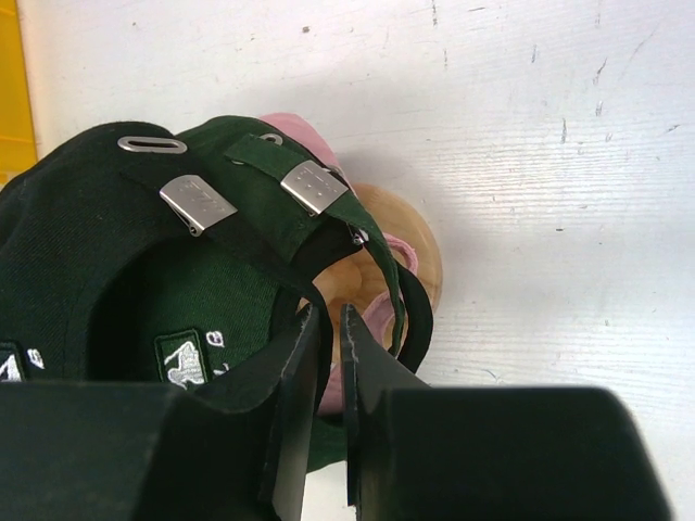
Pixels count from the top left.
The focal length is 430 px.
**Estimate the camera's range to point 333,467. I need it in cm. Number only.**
40.2

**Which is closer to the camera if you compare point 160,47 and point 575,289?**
point 575,289

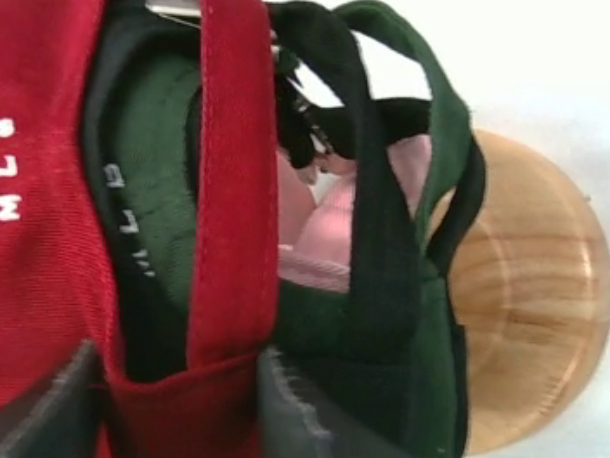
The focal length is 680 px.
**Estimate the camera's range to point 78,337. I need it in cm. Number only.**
13.5

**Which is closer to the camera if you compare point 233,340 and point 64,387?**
point 64,387

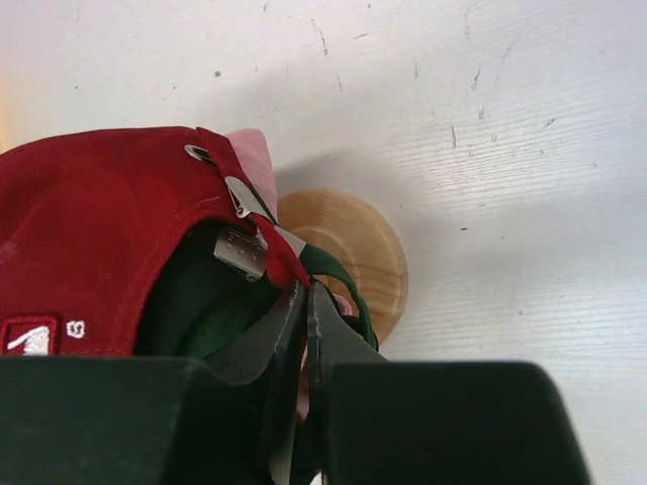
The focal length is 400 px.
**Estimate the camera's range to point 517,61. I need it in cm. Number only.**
27.2

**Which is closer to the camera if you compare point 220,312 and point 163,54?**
point 220,312

